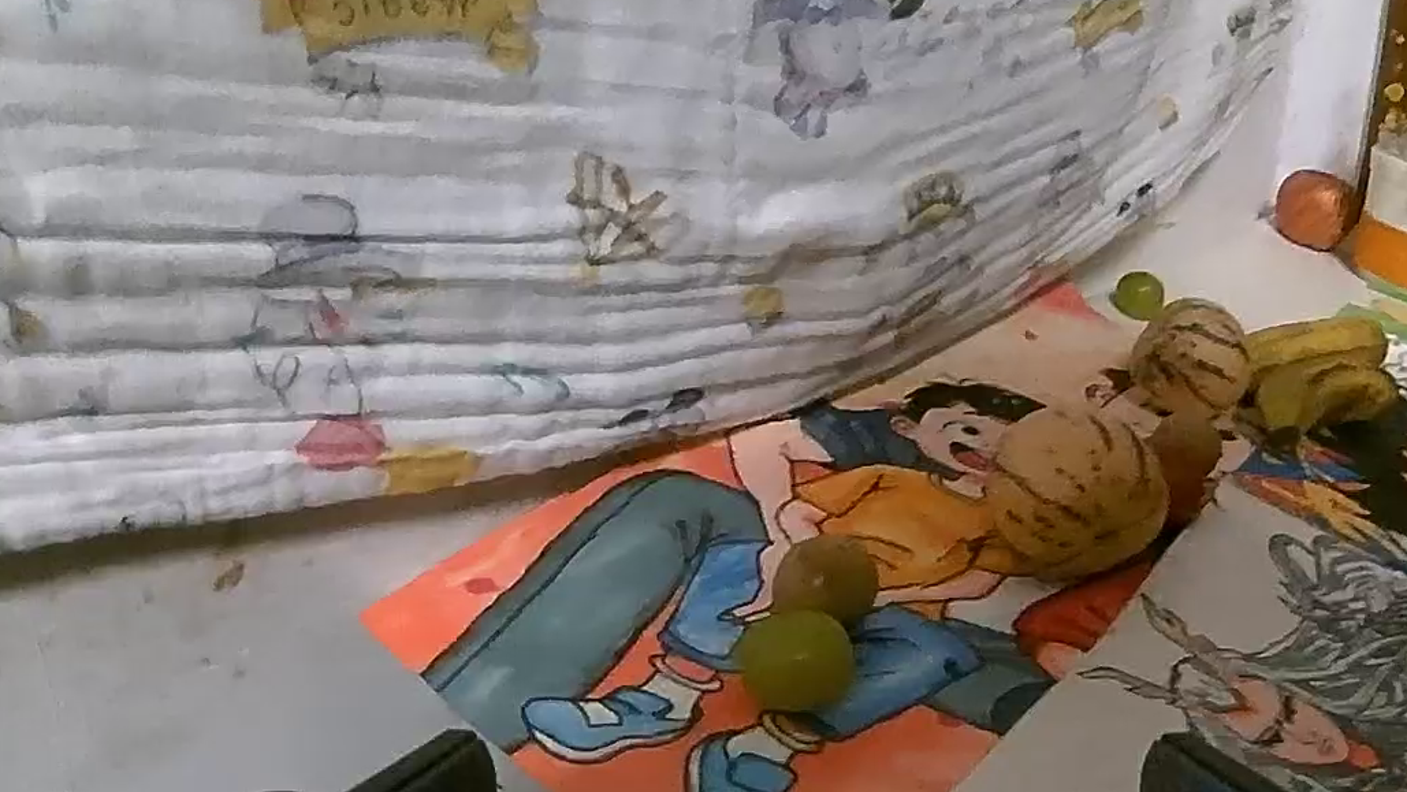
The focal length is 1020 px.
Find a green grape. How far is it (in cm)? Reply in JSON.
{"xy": [797, 660], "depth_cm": 24.2}
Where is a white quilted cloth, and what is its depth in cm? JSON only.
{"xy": [398, 28], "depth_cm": 19.0}
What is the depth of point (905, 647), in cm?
27.1
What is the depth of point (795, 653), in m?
0.242
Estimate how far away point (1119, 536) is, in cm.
29.1
